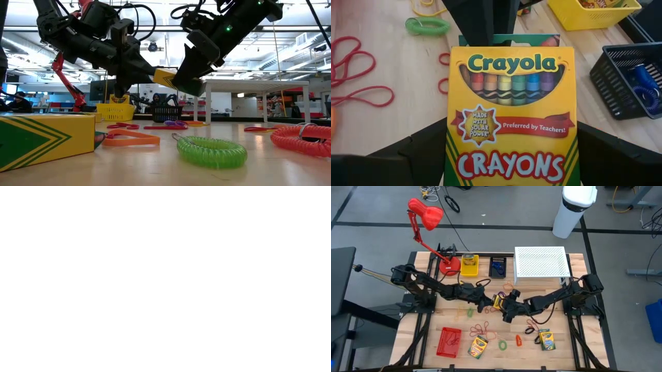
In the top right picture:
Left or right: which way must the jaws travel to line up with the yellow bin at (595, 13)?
Right
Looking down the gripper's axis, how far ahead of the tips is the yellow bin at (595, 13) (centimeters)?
22.1 centimeters
